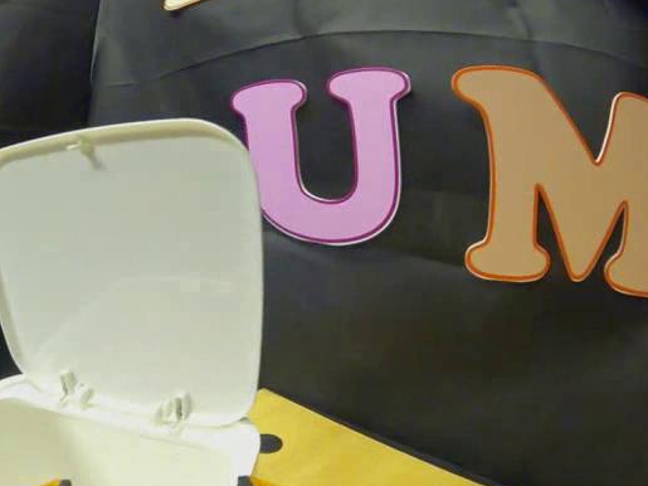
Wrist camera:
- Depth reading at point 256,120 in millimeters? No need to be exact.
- Depth: 653 millimetres.
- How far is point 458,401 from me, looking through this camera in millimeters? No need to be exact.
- Somewhere near 587 millimetres.
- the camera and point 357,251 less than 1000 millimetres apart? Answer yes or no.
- Yes
